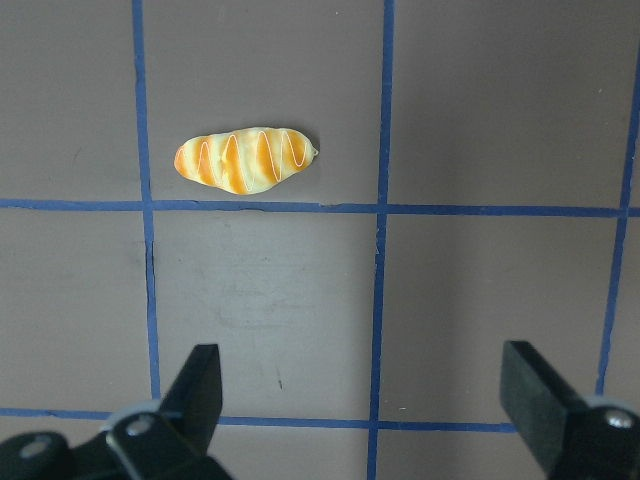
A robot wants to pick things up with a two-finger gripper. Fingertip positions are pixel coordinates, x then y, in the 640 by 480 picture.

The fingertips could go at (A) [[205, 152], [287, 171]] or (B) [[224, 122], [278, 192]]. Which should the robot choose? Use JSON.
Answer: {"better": "B", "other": "too_narrow"}

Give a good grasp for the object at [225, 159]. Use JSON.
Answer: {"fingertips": [[239, 119], [253, 203]]}

